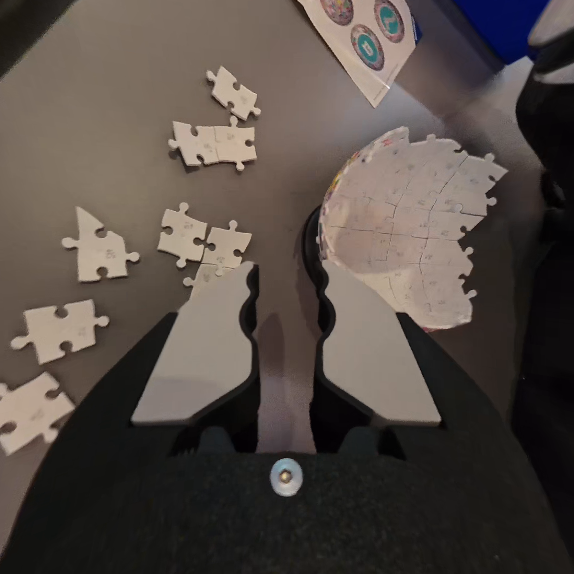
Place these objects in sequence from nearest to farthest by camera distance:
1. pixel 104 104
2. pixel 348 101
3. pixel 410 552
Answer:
pixel 410 552 < pixel 104 104 < pixel 348 101

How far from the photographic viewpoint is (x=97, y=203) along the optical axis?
0.527 feet

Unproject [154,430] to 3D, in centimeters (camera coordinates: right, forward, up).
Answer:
(-2.9, 6.1, -3.1)

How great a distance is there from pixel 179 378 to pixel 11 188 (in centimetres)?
15.4

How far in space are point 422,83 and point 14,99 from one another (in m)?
0.367

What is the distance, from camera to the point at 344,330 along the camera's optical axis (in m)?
0.086

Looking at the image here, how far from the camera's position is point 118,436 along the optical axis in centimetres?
5.9

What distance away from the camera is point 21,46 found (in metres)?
0.148

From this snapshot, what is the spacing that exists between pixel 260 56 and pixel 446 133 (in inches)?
9.60

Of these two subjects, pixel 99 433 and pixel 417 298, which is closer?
pixel 99 433

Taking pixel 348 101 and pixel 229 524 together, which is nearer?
pixel 229 524

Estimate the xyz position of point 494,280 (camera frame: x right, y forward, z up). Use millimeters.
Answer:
(279, 366, 8)

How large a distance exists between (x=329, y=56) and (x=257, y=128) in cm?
11.5

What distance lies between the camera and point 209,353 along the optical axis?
3.09 inches

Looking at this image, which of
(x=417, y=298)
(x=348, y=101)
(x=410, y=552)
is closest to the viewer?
(x=410, y=552)

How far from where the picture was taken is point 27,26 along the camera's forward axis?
0.149 m

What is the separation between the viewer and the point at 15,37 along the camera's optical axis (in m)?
0.147

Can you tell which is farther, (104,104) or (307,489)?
(104,104)

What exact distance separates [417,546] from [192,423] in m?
0.046

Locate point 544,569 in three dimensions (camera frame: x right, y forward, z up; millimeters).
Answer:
(39, 42, -43)

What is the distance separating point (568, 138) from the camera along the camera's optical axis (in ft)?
0.978

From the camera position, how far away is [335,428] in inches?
2.91

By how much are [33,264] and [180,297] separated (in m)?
0.074
